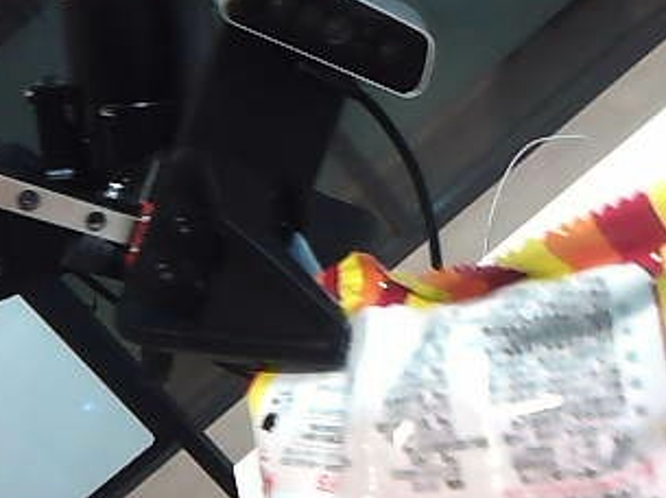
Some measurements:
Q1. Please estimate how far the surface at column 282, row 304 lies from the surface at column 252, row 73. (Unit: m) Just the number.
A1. 0.087

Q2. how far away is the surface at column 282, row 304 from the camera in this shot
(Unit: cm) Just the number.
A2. 26.3

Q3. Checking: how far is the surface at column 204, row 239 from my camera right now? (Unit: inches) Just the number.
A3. 11.4

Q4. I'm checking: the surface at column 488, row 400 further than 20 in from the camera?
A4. No

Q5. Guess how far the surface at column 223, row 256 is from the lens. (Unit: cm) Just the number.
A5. 28.4

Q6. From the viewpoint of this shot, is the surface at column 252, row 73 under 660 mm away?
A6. Yes

